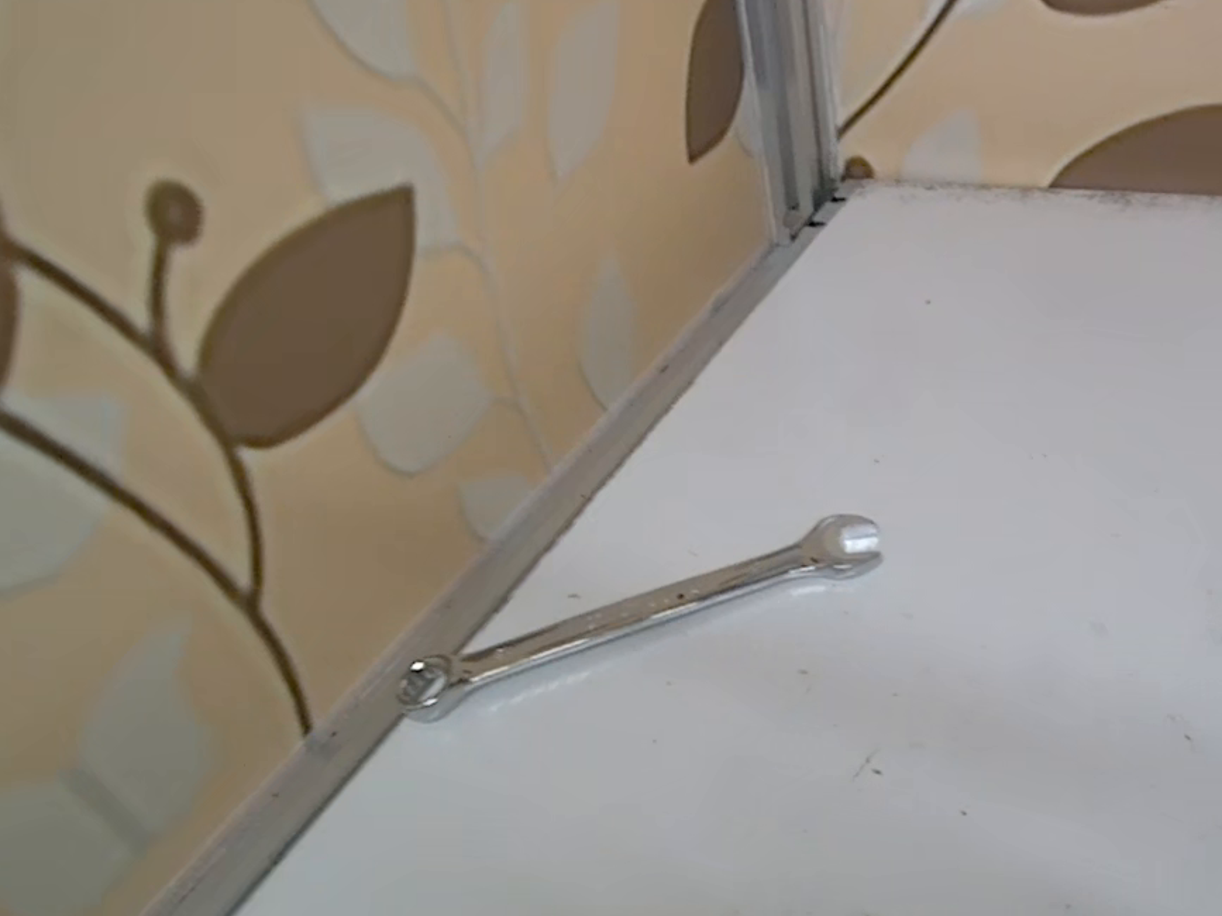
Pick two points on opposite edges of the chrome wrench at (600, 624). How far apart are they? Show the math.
Actual size ≈ 16.9 cm
Opposite edges: (399, 691), (880, 533)
Apparent size = √((880 - 399)² + (691 - 533)²) = 506 px
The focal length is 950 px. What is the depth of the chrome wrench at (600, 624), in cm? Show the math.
Distance from the camera = focal length · actual size / apparent size = 950 · 16.9 / 506 = 31.7 cm
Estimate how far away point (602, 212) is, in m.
0.419
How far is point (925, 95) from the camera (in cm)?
51.3
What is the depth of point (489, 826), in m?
0.277
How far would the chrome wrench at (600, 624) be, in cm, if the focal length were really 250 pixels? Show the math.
Distance from the camera = focal length · actual size / apparent size = 250 · 16.9 / 506 = 8.3 cm
